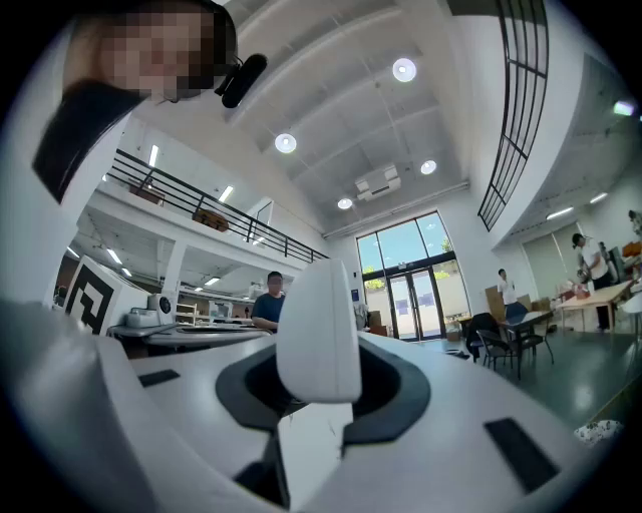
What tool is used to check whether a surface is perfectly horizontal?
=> A spirit level.
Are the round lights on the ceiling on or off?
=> The round ceiling lights are on.
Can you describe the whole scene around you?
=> I'm in a bright, high-ceilinged room with white walls, round ceiling lights and an upper level behind black railings. A smooth white device with dark parts fills the foreground, and someone is leaning in close at the top left. Further back, a few people are near tables and chairs, and a tall window with glass doors lets in daylight.
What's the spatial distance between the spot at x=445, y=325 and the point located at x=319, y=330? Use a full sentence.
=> Taking depth into account, the spot at x=445, y=325 and the point located at x=319, y=330 are 4.95 metres apart.
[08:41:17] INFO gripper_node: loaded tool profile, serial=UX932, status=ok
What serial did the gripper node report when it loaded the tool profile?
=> The reported serial is UX932.
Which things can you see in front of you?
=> I can see a white device with dark parts, several people, tables, black chairs, cardboard boxes, railings, ceiling lights and tall glass doors.
